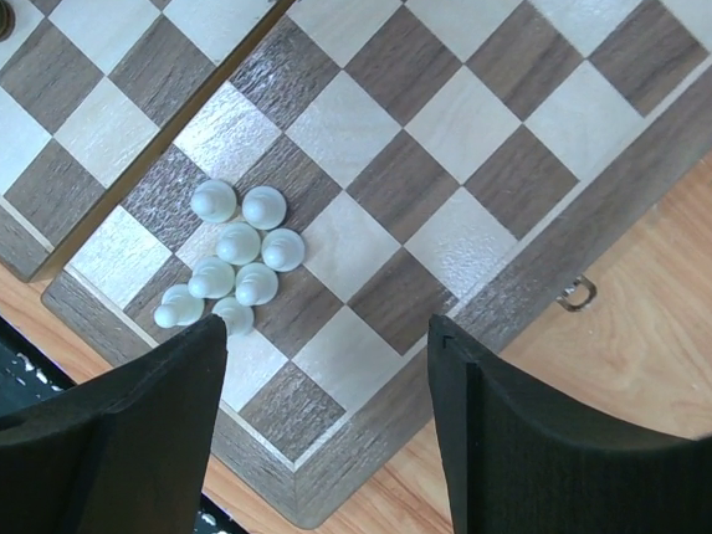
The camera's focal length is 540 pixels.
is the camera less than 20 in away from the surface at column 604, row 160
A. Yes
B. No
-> A
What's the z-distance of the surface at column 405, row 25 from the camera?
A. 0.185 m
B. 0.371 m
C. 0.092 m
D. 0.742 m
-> A
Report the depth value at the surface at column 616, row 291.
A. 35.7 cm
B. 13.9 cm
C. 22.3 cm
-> C
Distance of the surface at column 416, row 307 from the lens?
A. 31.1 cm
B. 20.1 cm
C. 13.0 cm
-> B
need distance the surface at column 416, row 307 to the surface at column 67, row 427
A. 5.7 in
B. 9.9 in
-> A
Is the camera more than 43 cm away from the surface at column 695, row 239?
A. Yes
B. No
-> B
